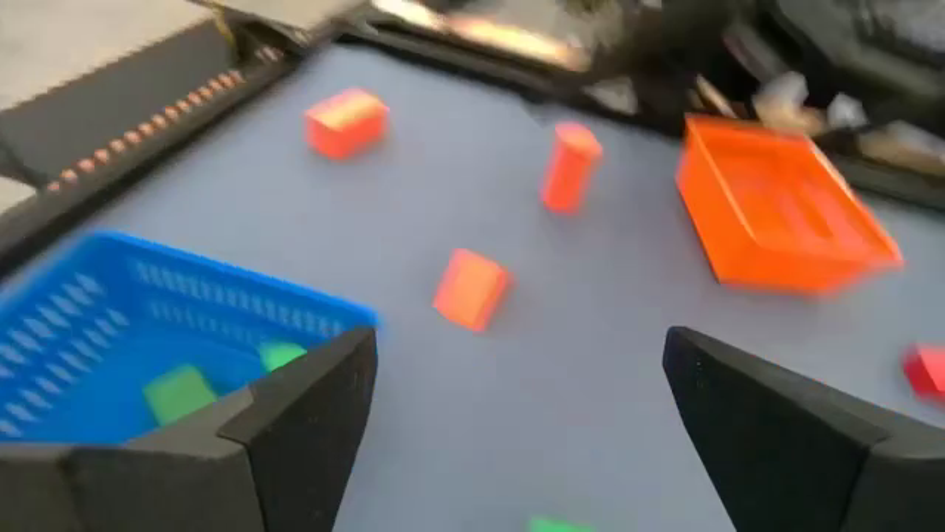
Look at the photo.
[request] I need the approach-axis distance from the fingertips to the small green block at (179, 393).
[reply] 9.7 centimeters
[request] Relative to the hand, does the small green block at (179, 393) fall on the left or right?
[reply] Left
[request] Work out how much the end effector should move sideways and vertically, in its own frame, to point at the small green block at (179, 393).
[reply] Left by 15.3 centimeters; down by 7.8 centimeters
